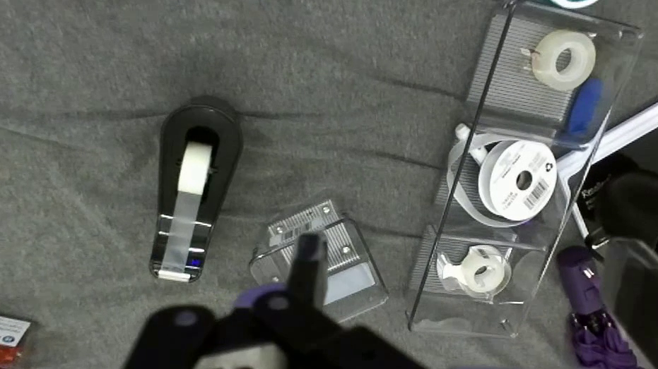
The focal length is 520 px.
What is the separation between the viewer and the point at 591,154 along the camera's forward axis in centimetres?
48.8

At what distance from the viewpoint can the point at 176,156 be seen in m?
0.439

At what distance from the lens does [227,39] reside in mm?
460

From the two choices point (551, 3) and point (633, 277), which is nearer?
point (633, 277)

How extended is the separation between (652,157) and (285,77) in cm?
40.2

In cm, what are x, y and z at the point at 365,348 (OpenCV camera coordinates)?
(0.7, 2.9, 9.1)

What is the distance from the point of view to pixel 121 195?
0.507 metres

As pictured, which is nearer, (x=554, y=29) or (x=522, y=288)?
(x=554, y=29)

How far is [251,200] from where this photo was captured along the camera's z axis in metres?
0.521

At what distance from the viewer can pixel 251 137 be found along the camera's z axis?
0.496m

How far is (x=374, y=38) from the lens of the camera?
1.547 ft

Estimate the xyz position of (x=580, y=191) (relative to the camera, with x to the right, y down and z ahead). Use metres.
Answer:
(0.271, 0.007, 0.538)

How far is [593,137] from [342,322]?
339 millimetres

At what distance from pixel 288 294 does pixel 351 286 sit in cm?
44.0

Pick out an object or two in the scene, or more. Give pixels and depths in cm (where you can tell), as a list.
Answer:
- white ribbon spool [517, 180]: 51.8 cm
- purple umbrella [600, 324]: 58.9 cm
- tape roll [563, 60]: 49.3 cm
- container [543, 129]: 52.1 cm
- black tape dispenser [196, 189]: 44.5 cm
- small clear box [345, 267]

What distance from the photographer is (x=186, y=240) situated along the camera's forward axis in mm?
467

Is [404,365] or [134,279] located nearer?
[404,365]

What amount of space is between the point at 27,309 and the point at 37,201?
123 millimetres
